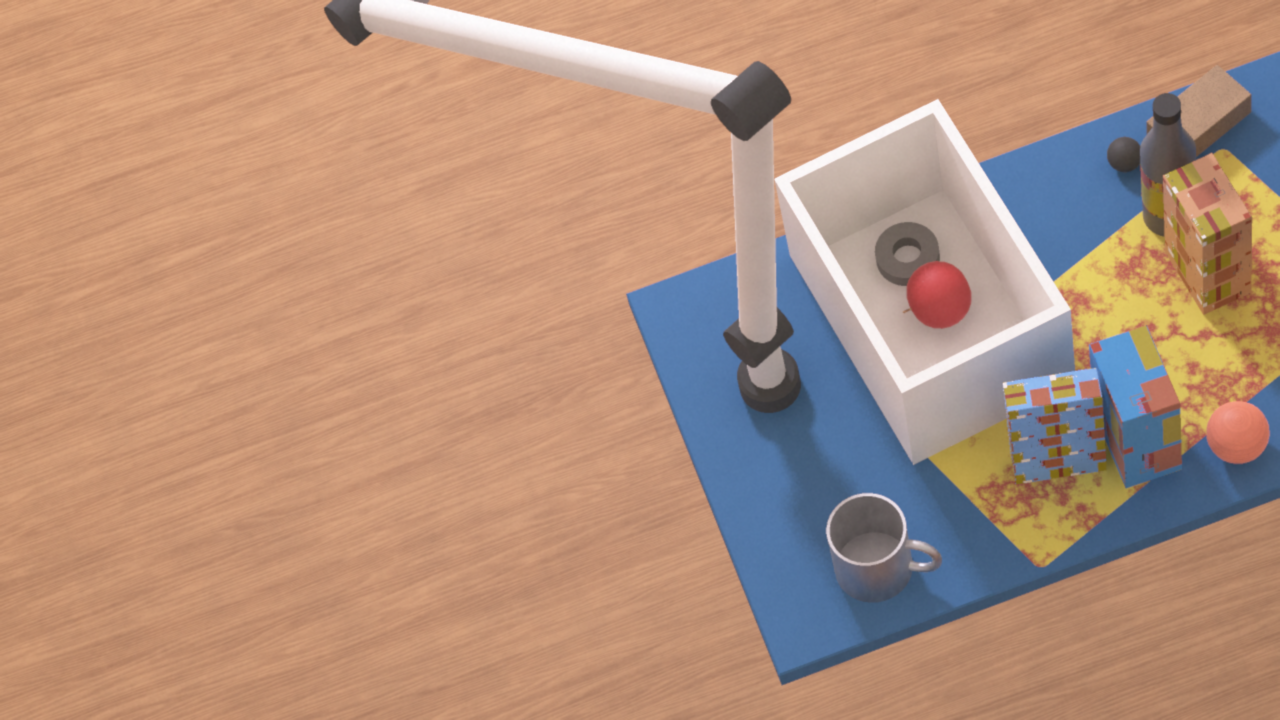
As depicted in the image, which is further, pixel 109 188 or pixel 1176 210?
pixel 109 188

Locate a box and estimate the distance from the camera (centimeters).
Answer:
[1208,233], 407.8 centimeters

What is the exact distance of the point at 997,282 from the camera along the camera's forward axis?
168.24 inches

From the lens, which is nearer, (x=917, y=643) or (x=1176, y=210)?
(x=1176, y=210)

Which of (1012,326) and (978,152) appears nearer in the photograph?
(1012,326)

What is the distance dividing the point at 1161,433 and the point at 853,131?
1.41m

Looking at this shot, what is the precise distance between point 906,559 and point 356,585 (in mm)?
1263

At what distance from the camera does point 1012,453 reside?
409.2 centimetres

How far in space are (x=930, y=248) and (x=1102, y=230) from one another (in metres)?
0.19

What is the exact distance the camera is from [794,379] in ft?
13.83

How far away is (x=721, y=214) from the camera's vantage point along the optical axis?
5345 millimetres

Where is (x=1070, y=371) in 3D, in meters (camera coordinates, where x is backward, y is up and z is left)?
(-4.174, -0.012, -0.466)

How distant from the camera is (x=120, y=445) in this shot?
17.393 ft

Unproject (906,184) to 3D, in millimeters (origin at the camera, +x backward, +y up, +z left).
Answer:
(-4291, 195, -296)

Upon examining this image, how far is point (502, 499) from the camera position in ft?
17.01

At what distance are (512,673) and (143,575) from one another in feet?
1.76

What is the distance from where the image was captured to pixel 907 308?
168.23 inches

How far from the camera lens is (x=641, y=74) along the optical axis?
3.68 metres
